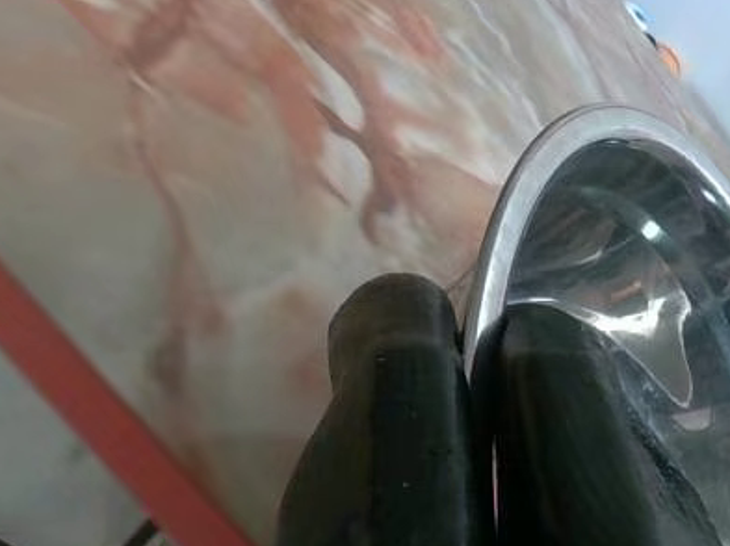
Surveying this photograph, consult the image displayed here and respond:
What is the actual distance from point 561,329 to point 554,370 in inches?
0.40

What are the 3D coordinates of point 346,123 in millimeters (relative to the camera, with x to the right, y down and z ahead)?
(-6, -51, 253)

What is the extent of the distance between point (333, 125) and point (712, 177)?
12.4 cm

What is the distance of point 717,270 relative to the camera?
0.574 feet

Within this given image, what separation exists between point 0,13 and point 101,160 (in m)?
0.042

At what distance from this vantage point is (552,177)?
0.114 meters

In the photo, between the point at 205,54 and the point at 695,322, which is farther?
the point at 205,54

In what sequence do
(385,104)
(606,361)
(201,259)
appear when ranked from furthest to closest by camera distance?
1. (385,104)
2. (201,259)
3. (606,361)

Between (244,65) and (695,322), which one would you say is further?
(244,65)

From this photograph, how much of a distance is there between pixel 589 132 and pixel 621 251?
0.052 m

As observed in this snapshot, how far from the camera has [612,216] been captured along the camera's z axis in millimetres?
163

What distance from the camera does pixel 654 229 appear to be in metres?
0.169

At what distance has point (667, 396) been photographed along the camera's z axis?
18.0cm

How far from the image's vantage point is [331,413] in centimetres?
7.4

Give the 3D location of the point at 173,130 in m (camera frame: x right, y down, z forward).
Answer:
(-0.048, -0.036, 0.190)

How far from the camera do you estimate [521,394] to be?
7.4cm

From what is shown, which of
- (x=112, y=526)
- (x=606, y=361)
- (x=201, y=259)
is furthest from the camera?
(x=112, y=526)

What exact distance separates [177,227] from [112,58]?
0.050 meters

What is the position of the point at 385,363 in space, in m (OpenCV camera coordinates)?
(0.002, 0.009, 0.076)

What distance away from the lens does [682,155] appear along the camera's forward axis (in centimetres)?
15.3

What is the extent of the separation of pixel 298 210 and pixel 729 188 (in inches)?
4.35

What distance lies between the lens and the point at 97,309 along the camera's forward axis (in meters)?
0.149

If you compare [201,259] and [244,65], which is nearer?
[201,259]
